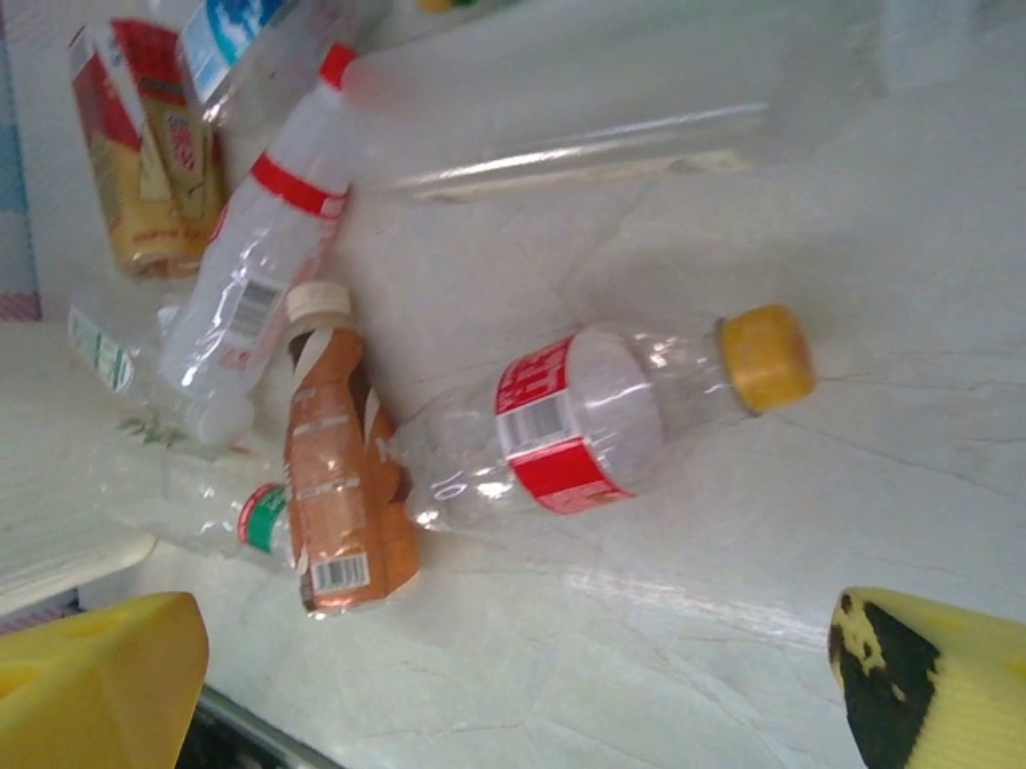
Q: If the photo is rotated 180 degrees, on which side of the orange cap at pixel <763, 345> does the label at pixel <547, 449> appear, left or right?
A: Right.
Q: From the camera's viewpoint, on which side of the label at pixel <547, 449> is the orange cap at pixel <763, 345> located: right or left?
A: Right.
